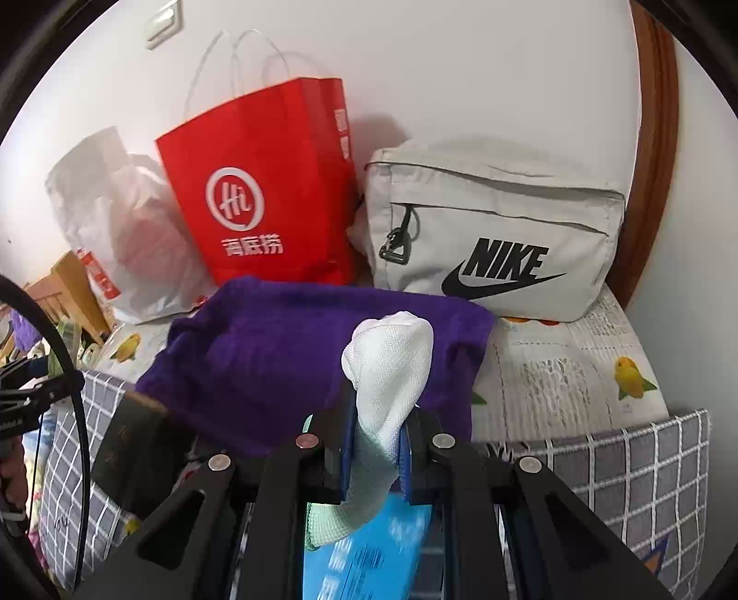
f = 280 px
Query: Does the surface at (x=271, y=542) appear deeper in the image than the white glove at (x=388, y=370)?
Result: No.
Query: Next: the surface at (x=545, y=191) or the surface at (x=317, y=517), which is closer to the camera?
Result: The surface at (x=317, y=517) is closest.
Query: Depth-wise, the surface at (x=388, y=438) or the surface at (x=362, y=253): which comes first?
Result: The closer one is the surface at (x=388, y=438).
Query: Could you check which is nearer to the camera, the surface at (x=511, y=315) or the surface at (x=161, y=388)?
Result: The surface at (x=161, y=388), by the look of it.
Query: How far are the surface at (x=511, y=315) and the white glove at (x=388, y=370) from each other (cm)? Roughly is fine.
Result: Roughly 27 cm in a straight line.
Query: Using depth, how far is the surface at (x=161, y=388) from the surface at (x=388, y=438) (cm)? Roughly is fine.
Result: Somewhere around 29 cm.
